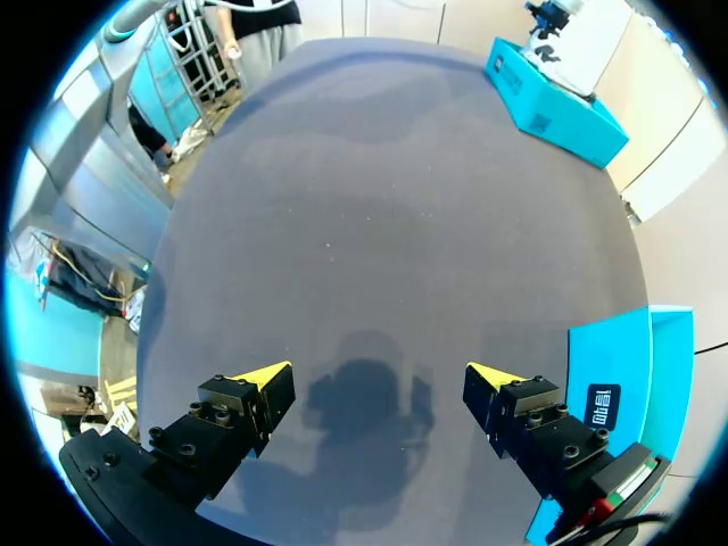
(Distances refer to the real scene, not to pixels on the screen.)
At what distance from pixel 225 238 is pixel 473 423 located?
39.1 centimetres

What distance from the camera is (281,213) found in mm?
290

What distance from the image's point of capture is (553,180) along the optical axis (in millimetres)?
335

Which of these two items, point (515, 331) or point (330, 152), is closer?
point (515, 331)

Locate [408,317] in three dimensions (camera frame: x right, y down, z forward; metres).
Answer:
(0.032, 0.041, 0.255)

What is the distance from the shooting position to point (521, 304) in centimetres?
26.3

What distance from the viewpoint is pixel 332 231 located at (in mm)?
283

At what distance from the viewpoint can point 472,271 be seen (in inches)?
10.76

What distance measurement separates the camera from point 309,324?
0.819 feet

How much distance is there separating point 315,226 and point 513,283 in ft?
0.85

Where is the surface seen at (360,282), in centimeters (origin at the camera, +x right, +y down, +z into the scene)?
(-2.2, 0.3, 26.5)

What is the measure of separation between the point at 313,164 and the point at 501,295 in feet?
1.03

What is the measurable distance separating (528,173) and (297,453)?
0.54 m

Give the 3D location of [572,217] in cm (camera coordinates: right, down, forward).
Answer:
(34.1, -10.9, 31.1)

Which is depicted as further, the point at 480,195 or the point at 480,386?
the point at 480,195

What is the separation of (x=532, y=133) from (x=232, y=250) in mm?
603

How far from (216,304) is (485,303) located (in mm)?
330

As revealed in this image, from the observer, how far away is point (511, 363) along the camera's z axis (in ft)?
0.79

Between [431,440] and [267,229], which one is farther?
[267,229]

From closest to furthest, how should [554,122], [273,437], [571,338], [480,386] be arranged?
[480,386]
[273,437]
[571,338]
[554,122]

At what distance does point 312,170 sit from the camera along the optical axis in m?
0.31

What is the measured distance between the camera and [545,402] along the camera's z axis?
6.1 cm

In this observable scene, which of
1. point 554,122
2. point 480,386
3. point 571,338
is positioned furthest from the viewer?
point 554,122
